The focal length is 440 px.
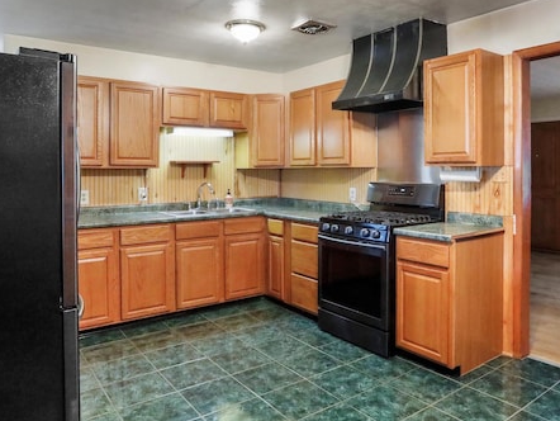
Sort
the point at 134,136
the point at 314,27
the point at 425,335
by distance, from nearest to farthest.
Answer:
the point at 425,335, the point at 314,27, the point at 134,136

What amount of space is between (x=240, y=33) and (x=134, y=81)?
1368 mm

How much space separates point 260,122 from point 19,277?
325 centimetres

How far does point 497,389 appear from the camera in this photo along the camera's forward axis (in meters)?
2.69

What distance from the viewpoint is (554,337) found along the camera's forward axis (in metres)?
3.45

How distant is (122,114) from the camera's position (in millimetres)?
4134

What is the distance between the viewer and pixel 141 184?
15.1 ft

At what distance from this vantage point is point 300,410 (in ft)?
8.42

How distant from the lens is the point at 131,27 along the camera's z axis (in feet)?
11.9

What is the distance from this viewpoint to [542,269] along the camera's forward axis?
5841mm

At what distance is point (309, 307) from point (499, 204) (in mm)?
1880

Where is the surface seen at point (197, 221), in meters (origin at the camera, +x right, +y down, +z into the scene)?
(-0.76, 0.09, 4.22)

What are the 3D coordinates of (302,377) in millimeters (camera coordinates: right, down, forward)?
(155, 1082, 2968)

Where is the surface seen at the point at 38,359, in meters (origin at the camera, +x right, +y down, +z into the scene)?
(-0.99, 0.61, 1.98)

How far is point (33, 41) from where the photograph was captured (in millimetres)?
3998

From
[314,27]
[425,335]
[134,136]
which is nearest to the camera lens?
[425,335]

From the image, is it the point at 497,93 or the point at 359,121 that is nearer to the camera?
the point at 497,93

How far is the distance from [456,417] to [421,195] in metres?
1.76

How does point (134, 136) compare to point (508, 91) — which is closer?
point (508, 91)

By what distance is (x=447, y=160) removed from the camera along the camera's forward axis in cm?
307

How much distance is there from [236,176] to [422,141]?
236 cm

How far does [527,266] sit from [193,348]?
2577mm
